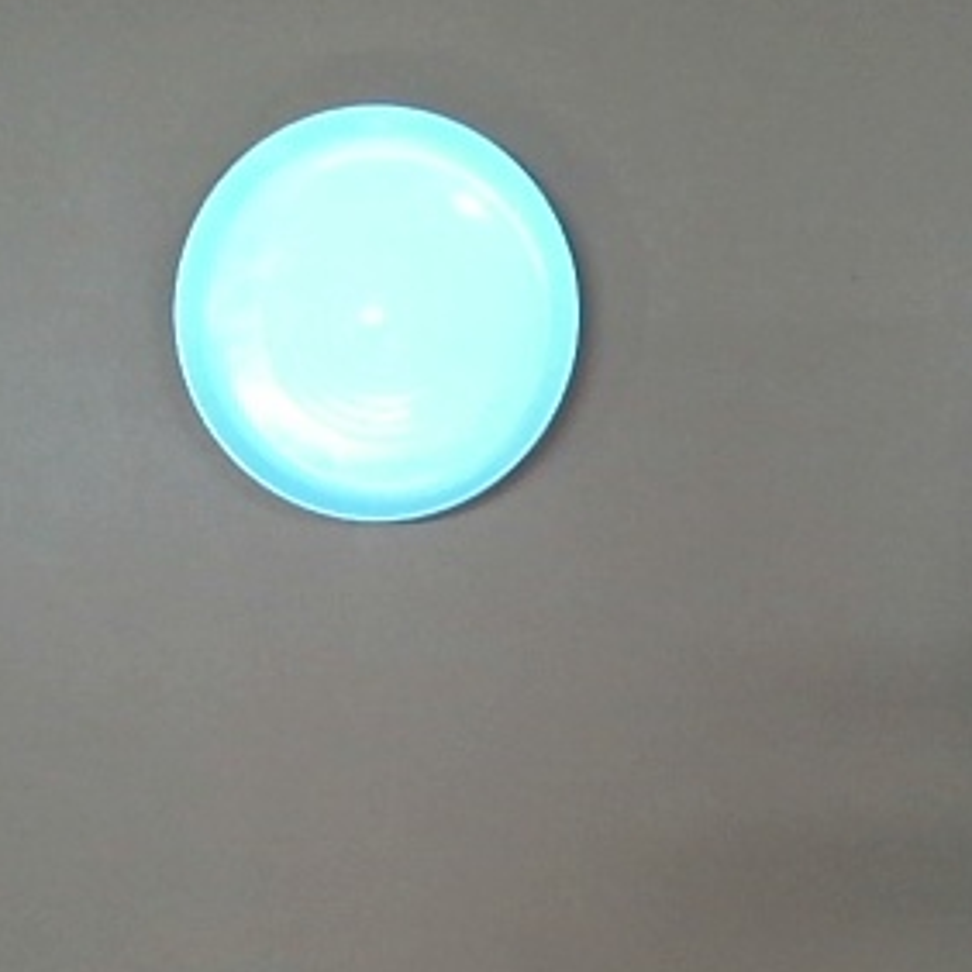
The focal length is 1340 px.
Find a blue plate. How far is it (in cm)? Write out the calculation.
Position in the image: (377, 294)
Opposite edges: (377, 105), (377, 518)
Size in the image = 518 − 105 = 413 px
Real size ≈ 18.5 cm
Depth = focal length × real size / size in the image = 1340 × 18.5 / 413 = 60.0 cm
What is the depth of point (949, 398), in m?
0.622
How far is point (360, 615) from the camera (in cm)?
64.4
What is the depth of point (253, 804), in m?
0.657
